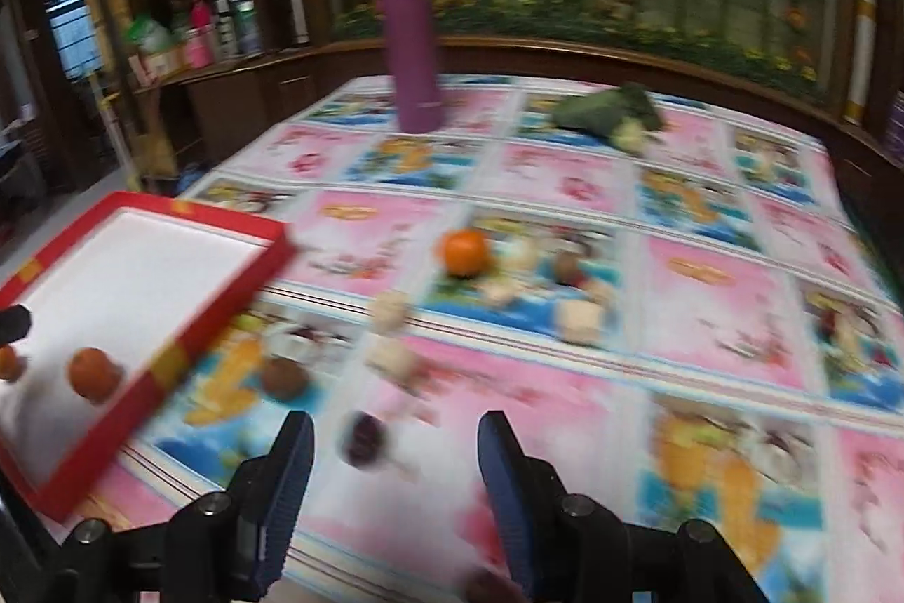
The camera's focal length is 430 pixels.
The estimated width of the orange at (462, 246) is 3.0 cm.
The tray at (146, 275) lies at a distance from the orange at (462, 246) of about 25.7 cm.
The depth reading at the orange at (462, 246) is 26.7 cm.
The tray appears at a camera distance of 32.2 cm.
